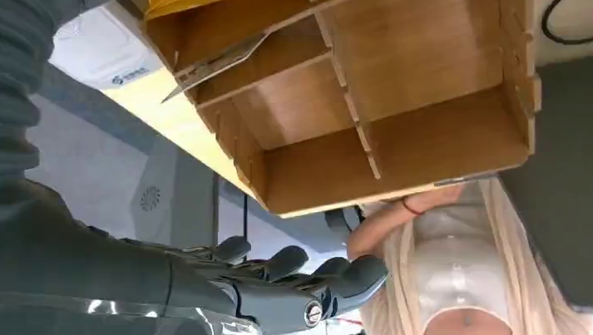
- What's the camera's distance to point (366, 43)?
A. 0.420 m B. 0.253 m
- B
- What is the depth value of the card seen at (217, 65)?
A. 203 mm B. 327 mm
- A
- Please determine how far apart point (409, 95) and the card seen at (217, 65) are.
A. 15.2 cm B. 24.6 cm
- A
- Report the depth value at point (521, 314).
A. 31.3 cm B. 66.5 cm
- B
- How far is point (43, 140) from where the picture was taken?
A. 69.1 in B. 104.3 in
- A
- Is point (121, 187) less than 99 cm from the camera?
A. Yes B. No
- B
